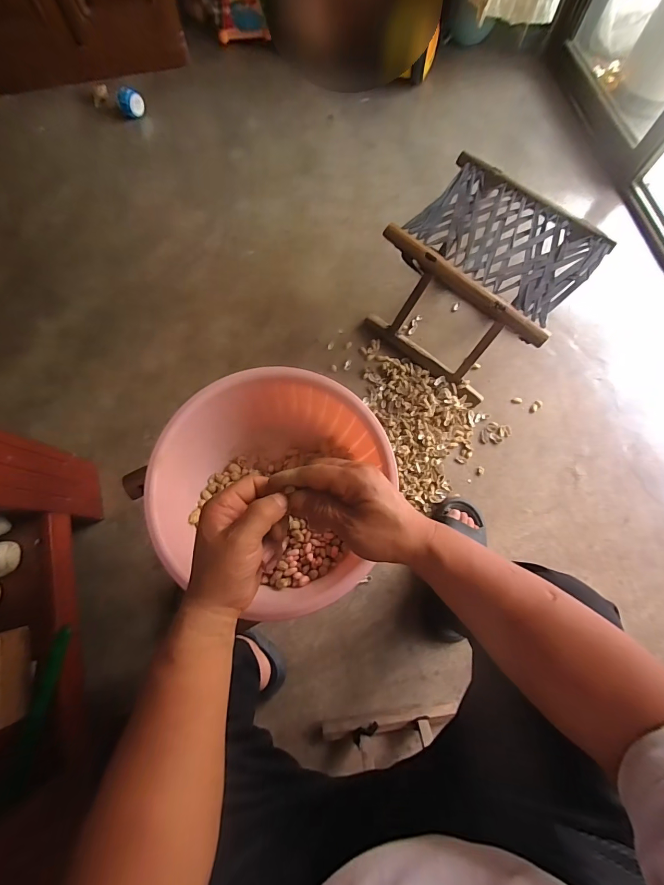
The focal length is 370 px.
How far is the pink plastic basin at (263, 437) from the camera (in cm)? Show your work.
Edge pixels: (144, 486), (399, 486)
Physical span ≈ 35.1 cm
Span in pixels = 399 − 144 = 255 px
Distance = focal length × physical span / span in pixels = 370 × 35.1 / 255 = 50.9 cm
